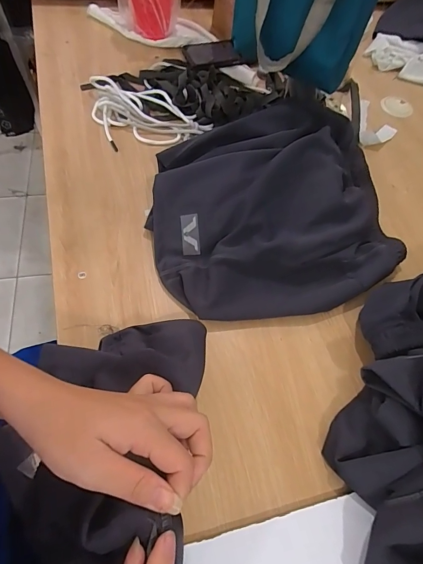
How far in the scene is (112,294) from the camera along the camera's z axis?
46.7cm

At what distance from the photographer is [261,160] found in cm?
48.2

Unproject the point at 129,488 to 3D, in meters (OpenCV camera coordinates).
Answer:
(-0.051, 0.128, 0.212)

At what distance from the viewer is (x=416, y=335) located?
41.2 centimetres

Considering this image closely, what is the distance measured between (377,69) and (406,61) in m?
0.07

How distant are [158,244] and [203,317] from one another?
0.13m

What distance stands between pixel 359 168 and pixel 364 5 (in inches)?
8.83

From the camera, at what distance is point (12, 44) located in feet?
3.57

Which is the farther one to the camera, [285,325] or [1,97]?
[1,97]

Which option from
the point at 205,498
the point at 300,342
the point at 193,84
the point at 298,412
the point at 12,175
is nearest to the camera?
the point at 205,498

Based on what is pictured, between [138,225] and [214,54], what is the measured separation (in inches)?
19.00

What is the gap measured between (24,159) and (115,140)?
1.23 m

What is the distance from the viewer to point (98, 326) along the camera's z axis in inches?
17.32

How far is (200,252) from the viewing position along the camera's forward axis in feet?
1.61

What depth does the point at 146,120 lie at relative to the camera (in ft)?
2.06

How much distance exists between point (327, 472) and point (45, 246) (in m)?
1.28

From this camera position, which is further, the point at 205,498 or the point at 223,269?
the point at 223,269

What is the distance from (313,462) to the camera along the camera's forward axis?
1.271 feet

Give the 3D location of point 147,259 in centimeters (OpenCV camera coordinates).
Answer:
(-9.2, -3.2, 49.7)

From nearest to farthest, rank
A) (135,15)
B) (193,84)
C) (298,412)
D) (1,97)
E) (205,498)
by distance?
(205,498) < (298,412) < (193,84) < (135,15) < (1,97)

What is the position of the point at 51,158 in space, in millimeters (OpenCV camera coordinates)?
(-267, -206, 571)

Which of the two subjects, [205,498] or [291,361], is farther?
[291,361]

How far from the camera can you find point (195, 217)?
489mm
